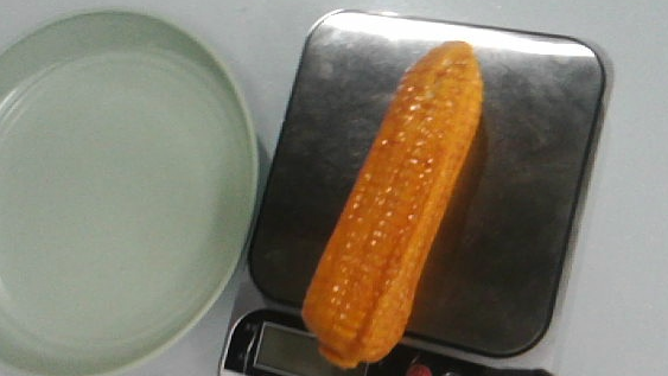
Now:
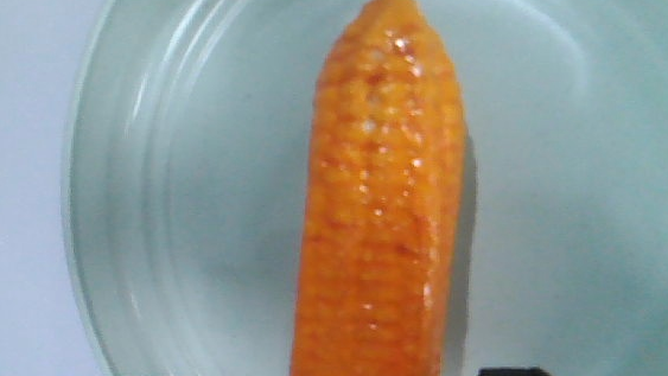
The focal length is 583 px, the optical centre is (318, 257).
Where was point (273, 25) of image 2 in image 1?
[51, 105]
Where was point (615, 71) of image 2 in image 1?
[187, 140]
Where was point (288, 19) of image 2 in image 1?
[58, 103]
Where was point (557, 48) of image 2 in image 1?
[167, 128]
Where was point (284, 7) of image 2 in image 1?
[56, 97]
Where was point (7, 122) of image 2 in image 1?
out of view
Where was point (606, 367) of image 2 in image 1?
[175, 269]
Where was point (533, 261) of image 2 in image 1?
[151, 220]
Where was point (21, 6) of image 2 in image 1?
out of view
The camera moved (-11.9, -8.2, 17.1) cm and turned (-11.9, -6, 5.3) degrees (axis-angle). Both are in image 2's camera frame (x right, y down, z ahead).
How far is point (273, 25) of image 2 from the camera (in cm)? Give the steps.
In image 1: (51, 105)
Lens distortion: small
Without the rotation = (51, 105) rotated by (11.9, 6, -5.3) degrees = (87, 1)
Shift in x = 87 − 273 = -186 px
Pixels from centre = 87 − 318 = -231 px
Depth = (focal length × move right − pixels from centre × move ahead) ÷ shift = (583 × (-11.9) − (-231) × 17.1) ÷ (-186) = (-6937.7 − (-3950.1)) ÷ (-186) = -2987.6 ÷ (-186) = 16.1 cm
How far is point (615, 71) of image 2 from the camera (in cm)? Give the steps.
In image 1: (187, 140)
Lens distortion: small
Without the rotation = (187, 140) rotated by (11.9, 6, -5.3) degrees = (227, 21)
Shift in x = 227 − 615 = -388 px
Pixels from centre = 227 − 318 = -91 px
Depth = (focal length × move right − pixels from centre × move ahead) ÷ shift = (583 × (-11.9) − (-91) × 17.1) ÷ (-388) = (-6937.7 − (-1556.1)) ÷ (-388) = -5381.6 ÷ (-388) = 13.9 cm
